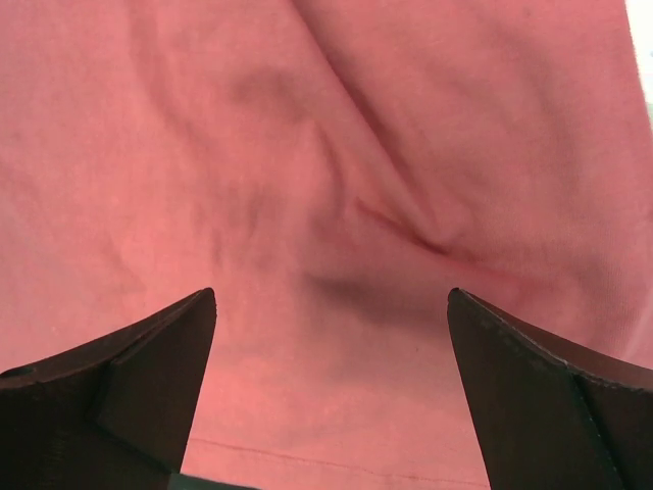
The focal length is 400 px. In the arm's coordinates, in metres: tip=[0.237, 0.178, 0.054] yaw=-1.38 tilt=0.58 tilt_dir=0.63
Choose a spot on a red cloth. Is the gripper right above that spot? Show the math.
Red cloth: at (332, 162)
Spot straight below the gripper: (357, 257)
Error right in the image ≈ -0.012 m
Error up in the image ≈ 0.044 m
Image right, in the arm's axes = (cos(yaw), sin(yaw)) = (cos(-1.38), sin(-1.38)) = (0.190, -0.982)
Image up, in the arm's axes = (-sin(yaw), cos(yaw)) = (0.982, 0.190)
Move = error right × image right + error up × image up = -0.012 × (0.190, -0.982) + 0.044 × (0.982, 0.190) = (0.041, 0.020) m
Target = tip + move = (0.237, 0.178) + (0.041, 0.020) = (0.278, 0.198) m
Distance to move = √(0.041² + 0.020²) = 0.046 m
Lined up (within 0.02 m)? 0.046 ≥ 0.02, so no
